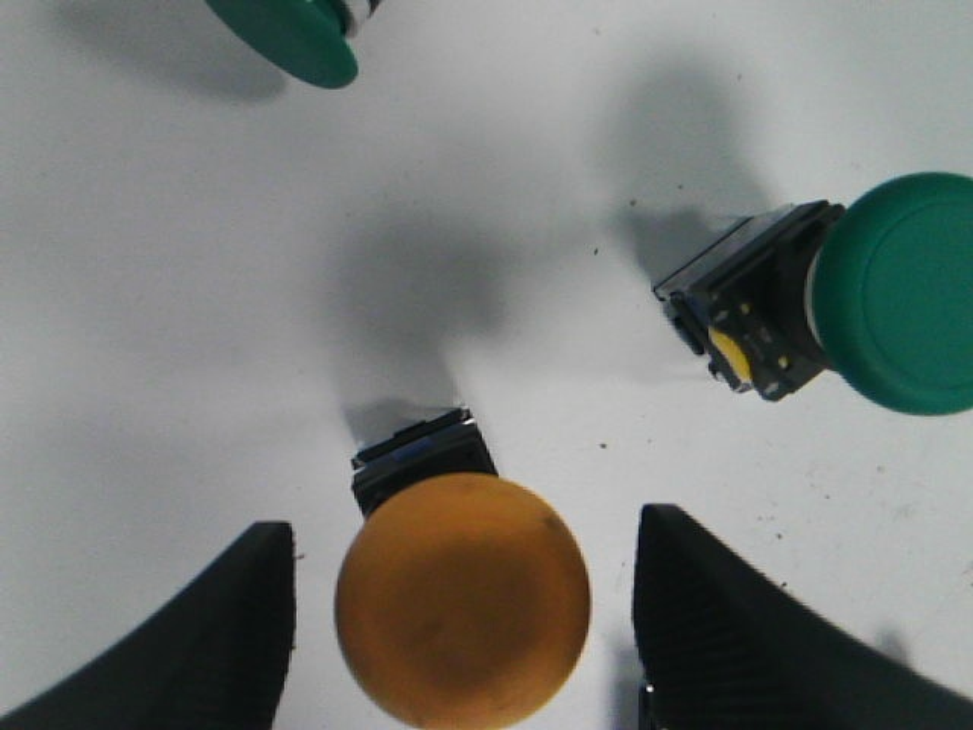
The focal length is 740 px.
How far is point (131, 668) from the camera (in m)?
0.068
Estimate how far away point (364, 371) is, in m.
0.187
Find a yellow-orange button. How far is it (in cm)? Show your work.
Location: (461, 599)
Endpoints: (335, 600), (590, 600)
Span in pixels = 590 - 335 = 255 px
Real span ≈ 3.8 cm
Distance from the camera = focal length * real span / span in pixels = 740 * 3.8 / 255 = 11.0 cm
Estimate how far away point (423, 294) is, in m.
0.187
